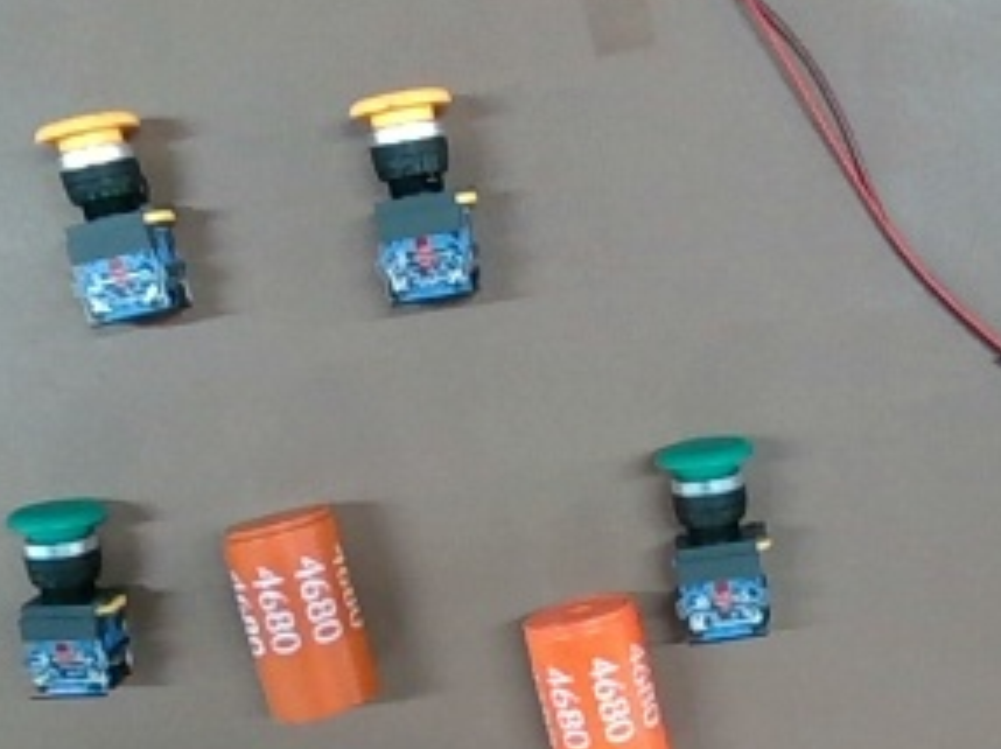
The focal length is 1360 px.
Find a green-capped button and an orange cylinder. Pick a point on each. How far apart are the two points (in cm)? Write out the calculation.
Green-capped button: pixel (708, 456), depth ≈ 52.5 cm
Orange cylinder: pixel (288, 579), depth ≈ 53.0 cm
Difference in the image plane ≈ 17.0 cm
Depth difference = 53.0 - 52.5 = 0.5 cm
Distance = sqrt(difference in the image plane^2 + depth difference^2) = sqrt(17.0^2 + 0.5^2) = 17.0 cm
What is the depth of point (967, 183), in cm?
52.4
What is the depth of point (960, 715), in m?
0.565
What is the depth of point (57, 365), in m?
0.555
